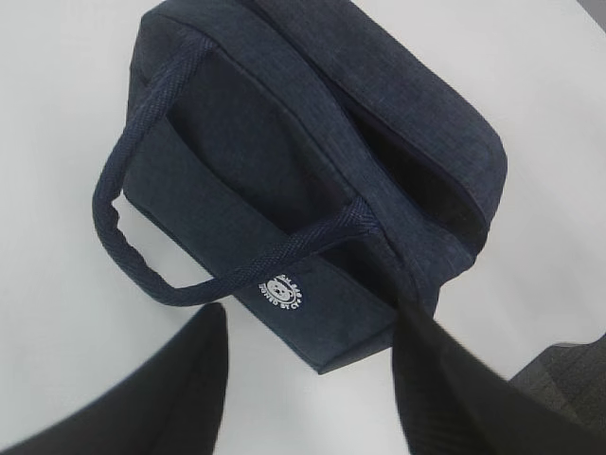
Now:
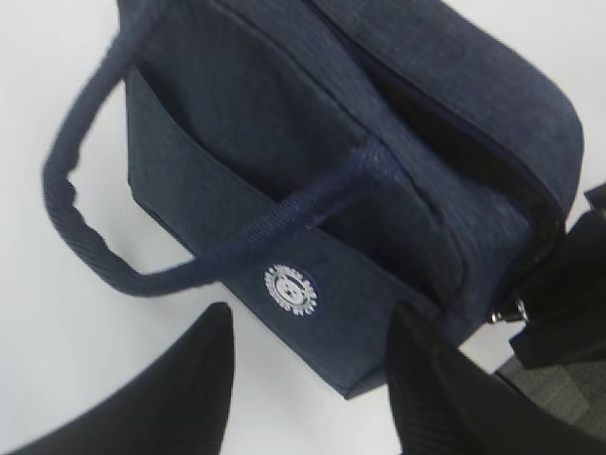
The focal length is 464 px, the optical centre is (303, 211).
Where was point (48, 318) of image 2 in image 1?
[68, 330]
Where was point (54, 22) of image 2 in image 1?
[78, 58]
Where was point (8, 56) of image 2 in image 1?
[35, 89]
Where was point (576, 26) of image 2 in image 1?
[565, 60]
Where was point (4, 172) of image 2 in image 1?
[30, 194]
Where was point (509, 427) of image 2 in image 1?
on the gripper
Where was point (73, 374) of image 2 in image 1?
[89, 383]
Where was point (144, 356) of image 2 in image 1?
hidden
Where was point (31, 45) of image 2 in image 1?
[57, 78]
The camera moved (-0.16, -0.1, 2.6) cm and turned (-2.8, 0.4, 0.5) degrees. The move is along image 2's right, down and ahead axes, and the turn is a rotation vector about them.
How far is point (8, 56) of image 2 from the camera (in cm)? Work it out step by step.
In image 1: (35, 89)
Lens distortion: small
Corrected for the turn = (35, 89) rotated by (2.8, -0.4, -0.5) degrees = (26, 66)
Disparity in x = 26 - 8 = 18 px
Pixels from centre = 26 - 303 = -277 px
Depth = (focal length × move right - pixels from centre × move ahead) / disparity = (464 × (-0.16) - (-277) × 2.6) / 18 = (-74.24 - (-720.2)) / 18 = 645.96 / 18 = 35.9 cm
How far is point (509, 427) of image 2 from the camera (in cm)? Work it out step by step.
In image 1: it moves with the camera, so can't triangulate
Estimated depth ≈ 6.8 cm
